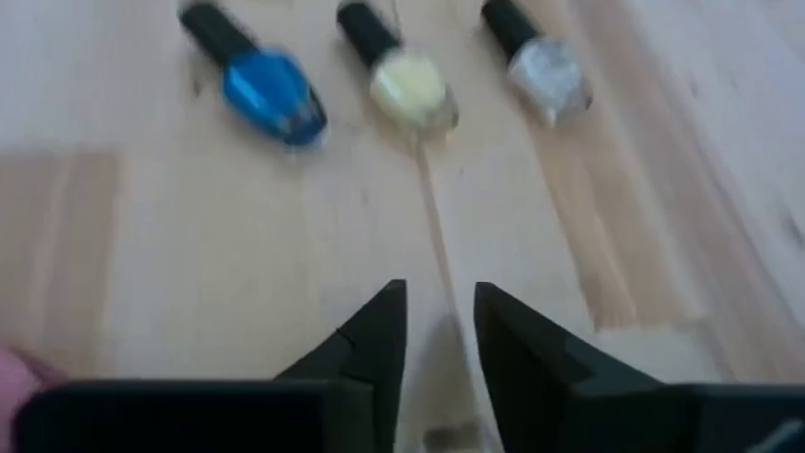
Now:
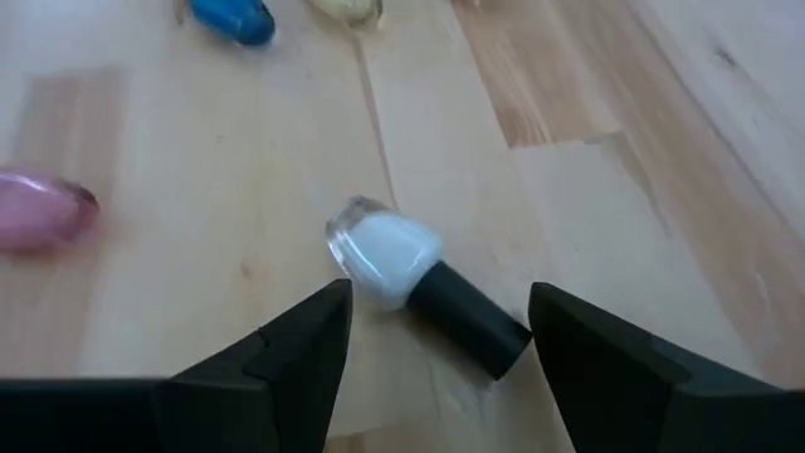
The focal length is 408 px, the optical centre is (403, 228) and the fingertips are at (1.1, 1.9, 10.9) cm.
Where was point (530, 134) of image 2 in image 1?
[616, 312]
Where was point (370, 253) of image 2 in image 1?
out of view
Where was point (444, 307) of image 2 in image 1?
out of view
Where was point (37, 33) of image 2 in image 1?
out of view
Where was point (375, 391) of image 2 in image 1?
out of view
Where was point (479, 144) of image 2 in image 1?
[563, 319]
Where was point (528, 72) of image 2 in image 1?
[608, 223]
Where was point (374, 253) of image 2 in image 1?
out of view
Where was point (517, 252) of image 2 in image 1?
out of view
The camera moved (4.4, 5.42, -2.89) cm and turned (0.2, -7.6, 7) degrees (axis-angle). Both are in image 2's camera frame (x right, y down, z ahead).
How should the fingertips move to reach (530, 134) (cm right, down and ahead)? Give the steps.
Match in image 1: (616, 312)
Lens distortion: small
Corrected for the turn = (616, 312) rotated by (-0.2, 7.6, -7) degrees = (700, 288)
Disparity in x = 700 − 530 = 170 px
Pixels from centre = 700 − 403 = 297 px
Depth = (focal length × move right − pixels from centre × move ahead) ÷ disparity = (408 × 4.4 − 297 × (-2.89)) ÷ 170 = (1795.2 − (-858.33)) ÷ 170 = 2653.53 ÷ 170 = 15.6 cm
Right of the camera = (x − centre x) × depth ÷ focal length = (530 − 403) × 15.6 ÷ 408 = 4.9 cm
Down from the camera = (y − centre y) × depth ÷ focal length = (134 − 228) × 15.6 ÷ 408 = -3.6 cm
From the fingertips = (right, down, depth) − fingertips = (4.9, -3.6, 15.6) − (1.1, 1.9, 10.9) = (3.8, -5.5, 4.7) cm
Would closing now pinch that exact spot? no
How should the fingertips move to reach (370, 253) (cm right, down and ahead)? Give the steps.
Match in image 1: out of view, so can't triangulate
Depth by eye ≈ 11.3 cm
Right of the camera = (x − centre x) × depth ÷ focal length = (370 − 403) × 11.3 ÷ 408 = -0.9 cm
Down from the camera = (y − centre y) × depth ÷ focal length = (253 − 228) × 11.3 ÷ 408 = 0.7 cm
From the fingertips = (right, down, depth) − fingertips = (-0.9, 0.7, 11.3) − (1.1, 1.9, 10.9) = (-2.0, -1.2, 0.4) cm
Would closing now pinch that exact spot? maybe
